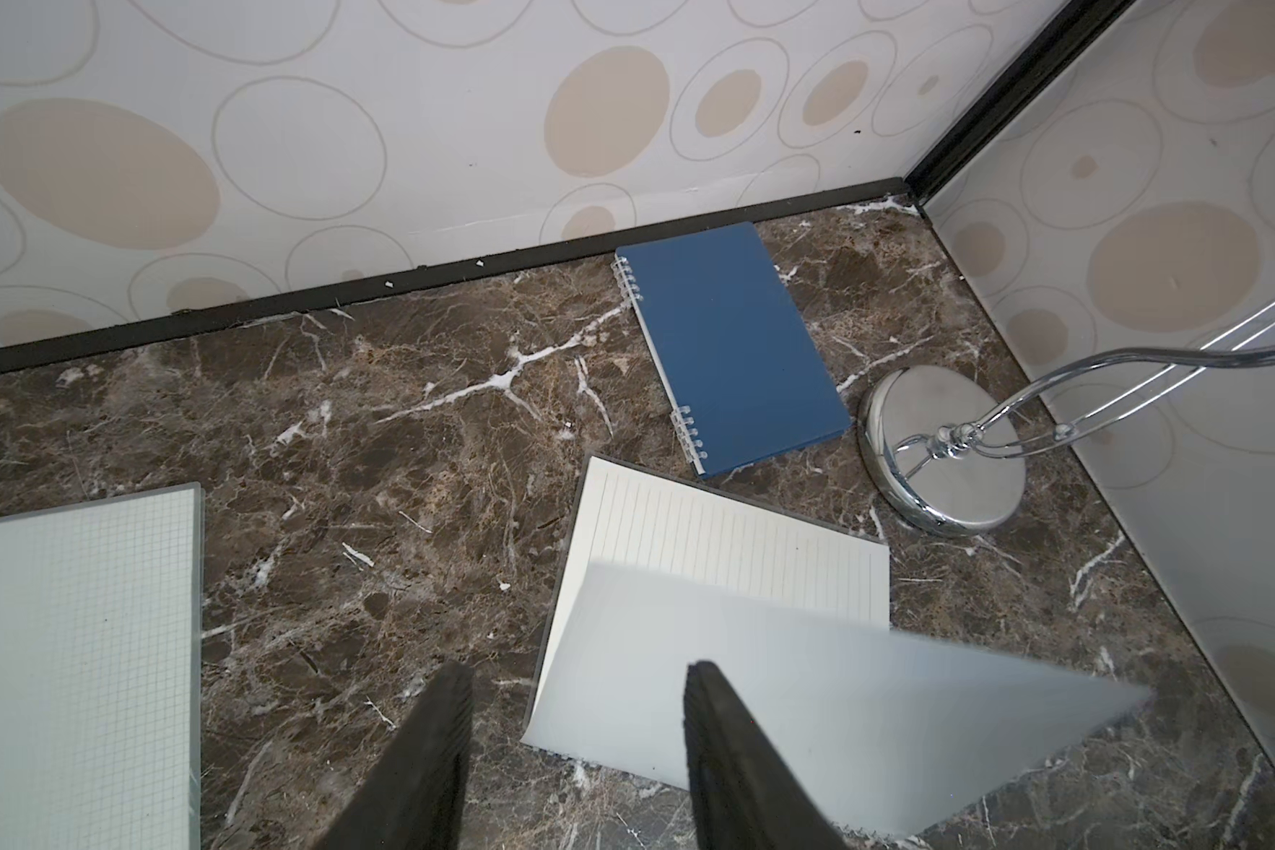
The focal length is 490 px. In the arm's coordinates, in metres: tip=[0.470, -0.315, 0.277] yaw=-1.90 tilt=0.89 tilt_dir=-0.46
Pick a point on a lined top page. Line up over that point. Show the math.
Lined top page: at (651, 523)
Spot straight below the gripper: (518, 658)
Error right in the image ≈ 0.099 m
Error up in the image ≈ 0.088 m
Image right, in the arm's axes = (cos(yaw), sin(yaw)) = (cos(-1.90), sin(-1.90)) = (-0.323, -0.946)
Image up, in the arm's axes = (-sin(yaw), cos(yaw)) = (0.946, -0.323)
Move = error right × image right + error up × image up = 0.099 × (-0.323, -0.946) + 0.088 × (0.946, -0.323) = (0.051, -0.122) m
Goal = tip + move = (0.470, -0.315) + (0.051, -0.122) = (0.521, -0.437) m
Length of the move = √(0.051² + (-0.122)²) = 0.132 m
Lined up to begin with (within 0.02 m)? 0.132 ≥ 0.02, so no
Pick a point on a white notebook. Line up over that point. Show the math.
White notebook: at (45, 736)
Spot straight below the gripper: (518, 658)
Error right in the image ≈ -0.267 m
Error up in the image ≈ -0.035 m
Image right, in the arm's axes = (cos(yaw), sin(yaw)) = (cos(-1.90), sin(-1.90)) = (-0.323, -0.946)
Image up, in the arm's axes = (-sin(yaw), cos(yaw)) = (0.946, -0.323)
Move = error right × image right + error up × image up = -0.267 × (-0.323, -0.946) + (-0.035) × (0.946, -0.323) = (0.053, 0.264) m
Goal = tip + move = (0.470, -0.315) + (0.053, 0.264) = (0.523, -0.051) m
Length of the move = √(0.053² + 0.264²) = 0.269 m
Lined up to begin with (within 0.02 m)? 0.269 ≥ 0.02, so no
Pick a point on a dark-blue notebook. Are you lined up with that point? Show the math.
Dark-blue notebook: at (752, 393)
Spot straight below the gripper: (518, 658)
Error right in the image ≈ 0.193 m
Error up in the image ≈ 0.192 m
Image right, in the arm's axes = (cos(yaw), sin(yaw)) = (cos(-1.90), sin(-1.90)) = (-0.323, -0.946)
Image up, in the arm's axes = (-sin(yaw), cos(yaw)) = (0.946, -0.323)
Move = error right × image right + error up × image up = 0.193 × (-0.323, -0.946) + 0.192 × (0.946, -0.323) = (0.119, -0.245) m
Goal = tip + move = (0.470, -0.315) + (0.119, -0.245) = (0.589, -0.560) m
Length of the move = √(0.119² + (-0.245)²) = 0.272 m
Lined up (within 0.02 m)? 0.272 ≥ 0.02, so no
